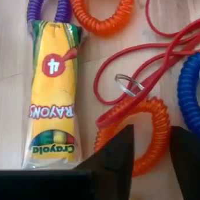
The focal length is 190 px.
The camera is separated from pixel [147, 152] by 0.100 m.
Pixel [155, 141] lies at roughly 0.098 m from the camera.
The distance separating pixel [70, 78] and pixel [147, 152] is roughly 0.064 m.
